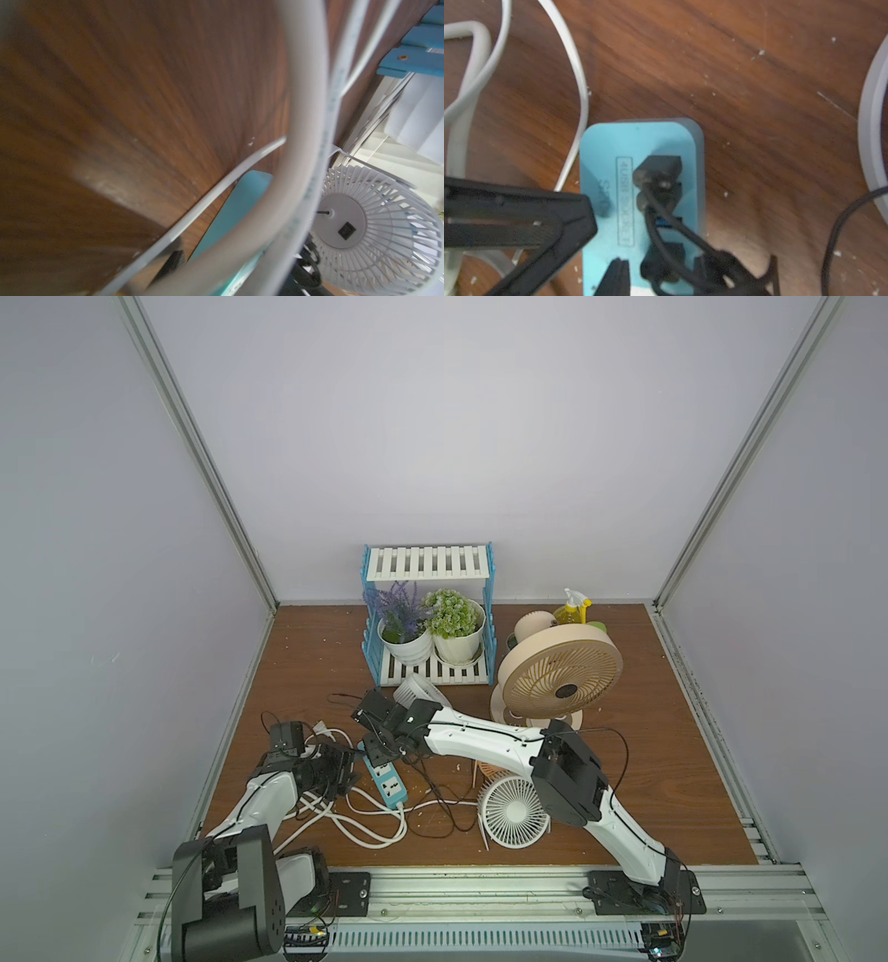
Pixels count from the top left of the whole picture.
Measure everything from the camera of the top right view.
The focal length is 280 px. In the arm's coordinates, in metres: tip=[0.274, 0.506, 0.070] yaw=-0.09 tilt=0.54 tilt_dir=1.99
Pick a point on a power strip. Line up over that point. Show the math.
Power strip: pixel (608, 160)
Going straight down, the gripper lands at: (660, 275)
Offset right in the picture ~ -0.023 m
Offset up in the picture ~ 0.033 m
Picture right, in the arm's axes = (cos(yaw), sin(yaw)) = (cos(-0.09), sin(-0.09)) = (0.996, -0.090)
Picture up, in the arm's axes = (-sin(yaw), cos(yaw)) = (0.090, 0.996)
Move = offset right * picture right + offset up * picture up = -0.023 * (0.996, -0.090) + 0.033 * (0.090, 0.996) = (-0.020, 0.035) m
Target = tip + move = (0.274, 0.506) + (-0.020, 0.035) = (0.254, 0.541) m
Distance to move = sqrt((-0.020)**2 + 0.035**2) = 0.040 m
Lined up before the move (within 0.02 m)? 0.040 >= 0.02, so no
